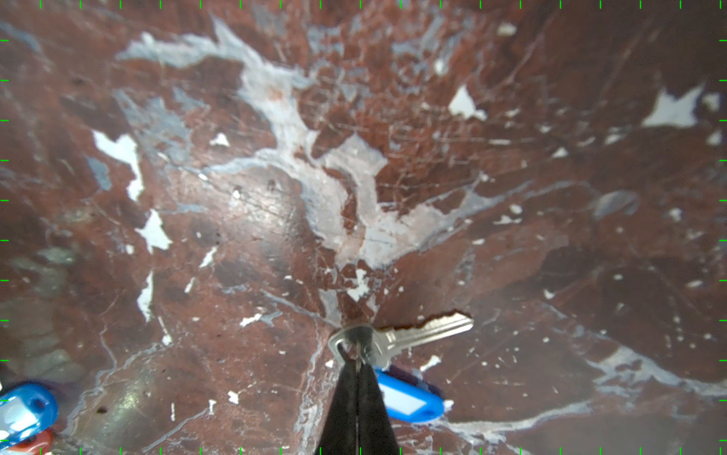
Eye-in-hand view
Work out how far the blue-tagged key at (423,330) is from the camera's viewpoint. 0.095 meters.
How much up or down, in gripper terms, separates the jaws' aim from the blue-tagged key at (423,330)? 0.013 meters up.
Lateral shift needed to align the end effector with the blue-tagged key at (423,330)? 0.027 meters to the right.
